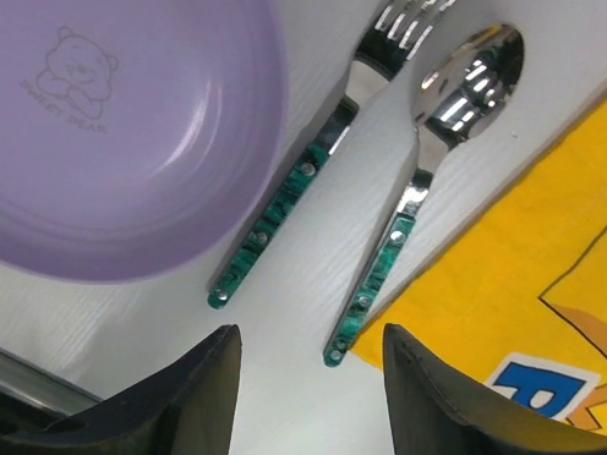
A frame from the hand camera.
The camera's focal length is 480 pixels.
To put the purple plate located at 98,121 dead centre, is aiming the camera a bit more to the left the correct fix?
Answer: yes
Would a person facing the camera need to reach to their left to get the spoon located at 463,97?
Answer: yes
Which image half, right or left, should the arm drop a lid in so it is on the other side from the matching utensil located at 397,33?
Answer: left
